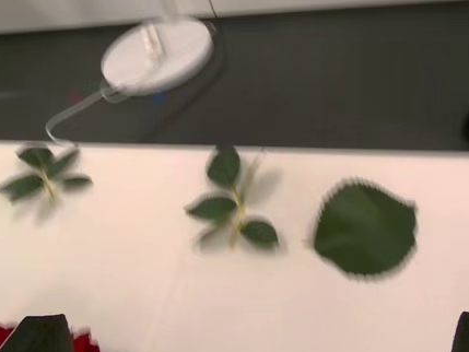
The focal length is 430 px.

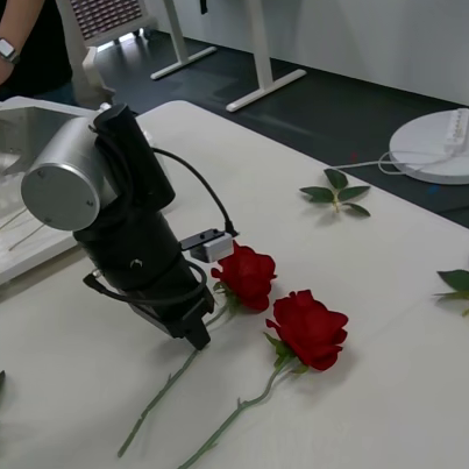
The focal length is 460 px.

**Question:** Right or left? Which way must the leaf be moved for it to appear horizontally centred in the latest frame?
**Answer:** left

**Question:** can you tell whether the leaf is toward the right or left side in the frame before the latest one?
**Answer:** right

